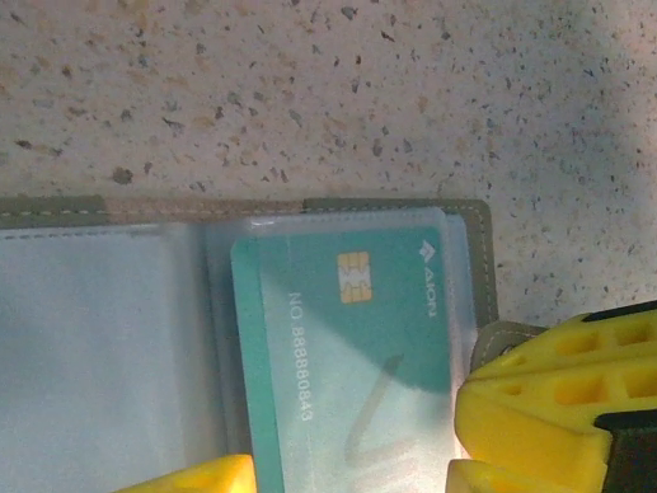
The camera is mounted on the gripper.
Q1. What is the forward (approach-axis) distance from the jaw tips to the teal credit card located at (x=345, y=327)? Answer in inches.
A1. Around 1.1 inches to go.

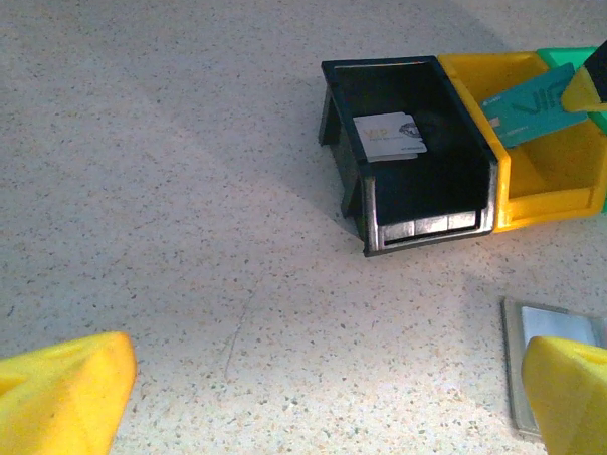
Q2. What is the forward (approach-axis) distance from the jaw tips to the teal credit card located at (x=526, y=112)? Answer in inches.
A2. Around 12.3 inches to go.

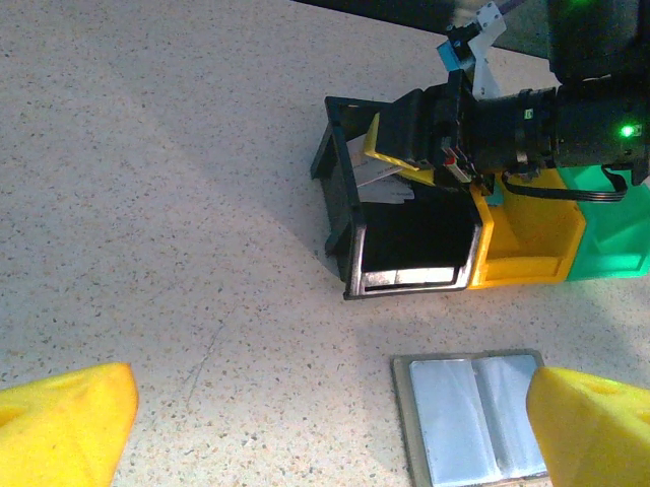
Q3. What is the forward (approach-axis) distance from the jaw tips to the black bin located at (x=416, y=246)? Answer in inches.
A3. Around 11.4 inches to go.

